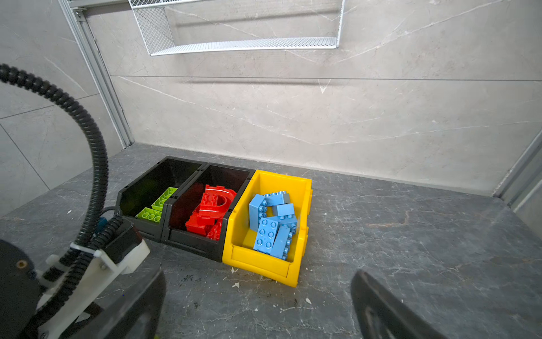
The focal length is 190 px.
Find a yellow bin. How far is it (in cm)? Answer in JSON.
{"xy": [240, 256], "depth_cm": 29.6}
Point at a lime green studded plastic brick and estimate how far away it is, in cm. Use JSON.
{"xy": [149, 214], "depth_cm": 39.8}
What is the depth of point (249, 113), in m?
0.57
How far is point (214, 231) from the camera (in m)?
0.35
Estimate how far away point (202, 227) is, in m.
0.35
